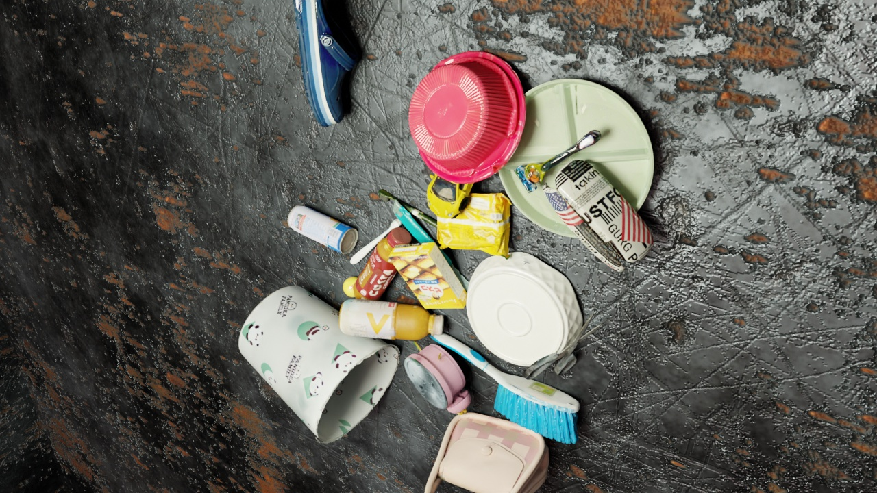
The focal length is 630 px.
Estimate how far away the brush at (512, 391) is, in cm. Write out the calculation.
Opposite edges: (431, 336), (578, 410)
True size across the line of sight ≈ 29.4 cm
Apparent size = sqrt((578 - 431)^2 + (410 - 336)^2) = 165 px
Distance from the camera = focal length * true size / apparent size = 630 * 29.4 / 165 = 112.3 cm
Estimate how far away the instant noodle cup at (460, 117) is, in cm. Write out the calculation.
Opposite edges: (467, 51), (466, 183)
True size across the line of sight ≈ 19.0 cm
Apparent size = sqrt((467 - 466)^2 + (183 - 51)^2) = 132 px
Distance from the camera = focal length * true size / apparent size = 630 * 19.0 / 132 = 90.7 cm
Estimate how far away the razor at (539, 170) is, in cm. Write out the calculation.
Opposite edges: (523, 185), (596, 130)
True size across the line of sight ≈ 12.7 cm
Apparent size = sqrt((596 - 523)^2 + (185 - 130)^2) = 91 px
Distance from the camera = focal length * true size / apparent size = 630 * 12.7 / 91 = 87.9 cm
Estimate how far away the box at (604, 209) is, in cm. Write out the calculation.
Opposite edges: (560, 170), (640, 259)
True size across the line of sight ≈ 16.5 cm
Apparent size = sqrt((640 - 560)^2 + (259 - 170)^2) = 120 px
Distance from the camera = focal length * true size / apparent size = 630 * 16.5 / 120 = 86.6 cm
